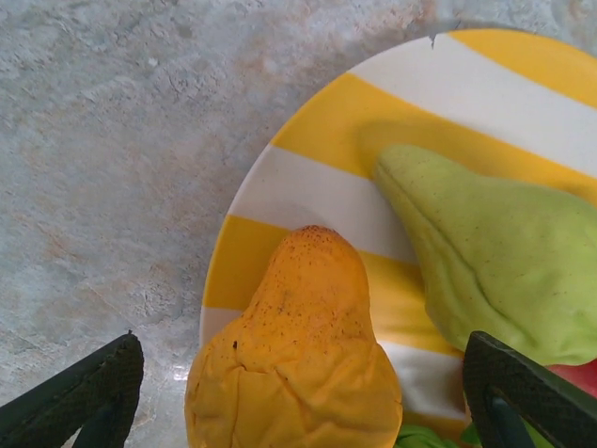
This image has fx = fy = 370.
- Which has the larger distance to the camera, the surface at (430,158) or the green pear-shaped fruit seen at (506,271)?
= surface at (430,158)
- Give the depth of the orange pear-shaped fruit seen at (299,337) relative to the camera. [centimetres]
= 9.6
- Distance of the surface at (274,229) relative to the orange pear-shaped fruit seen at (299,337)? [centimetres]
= 5.5
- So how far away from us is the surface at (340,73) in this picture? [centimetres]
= 15.2
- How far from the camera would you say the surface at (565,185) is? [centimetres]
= 17.1
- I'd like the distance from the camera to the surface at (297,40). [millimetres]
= 147
